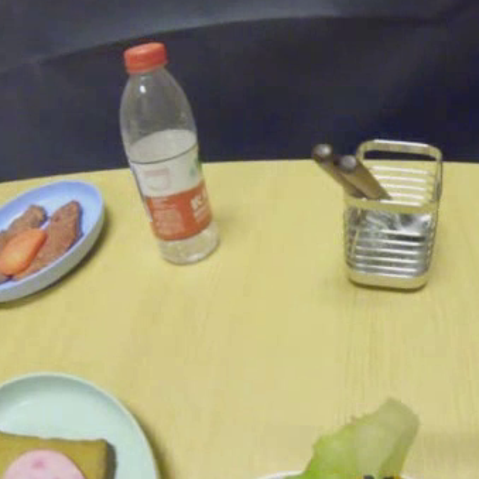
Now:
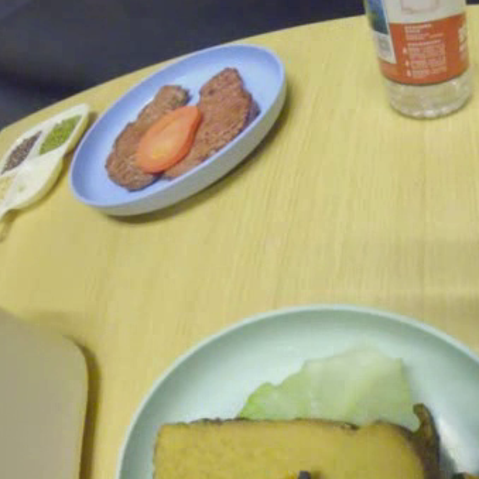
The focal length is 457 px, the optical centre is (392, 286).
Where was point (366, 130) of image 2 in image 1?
[138, 268]
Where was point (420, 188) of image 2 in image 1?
[152, 315]
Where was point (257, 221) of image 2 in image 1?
[56, 323]
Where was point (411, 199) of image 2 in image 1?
[144, 322]
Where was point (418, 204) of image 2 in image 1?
[147, 326]
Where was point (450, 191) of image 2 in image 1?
[168, 319]
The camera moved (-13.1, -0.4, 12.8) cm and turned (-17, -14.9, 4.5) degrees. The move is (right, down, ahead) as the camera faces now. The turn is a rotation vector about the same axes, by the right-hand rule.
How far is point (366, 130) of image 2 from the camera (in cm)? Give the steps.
In image 1: (138, 268)
Lens distortion: too large to triangulate
Depth ≈ 30.9 cm
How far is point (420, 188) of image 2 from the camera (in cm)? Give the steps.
In image 1: (152, 315)
Lens distortion: too large to triangulate
Depth ≈ 27.2 cm
